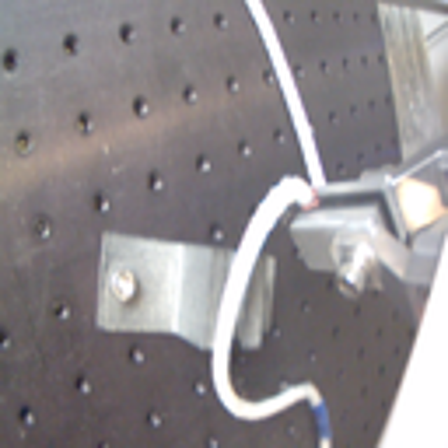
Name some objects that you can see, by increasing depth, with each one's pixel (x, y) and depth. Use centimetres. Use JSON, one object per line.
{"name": "metal screw", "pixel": [124, 285], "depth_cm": 13.6}
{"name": "silver metal bracket", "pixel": [148, 285], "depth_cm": 14.5}

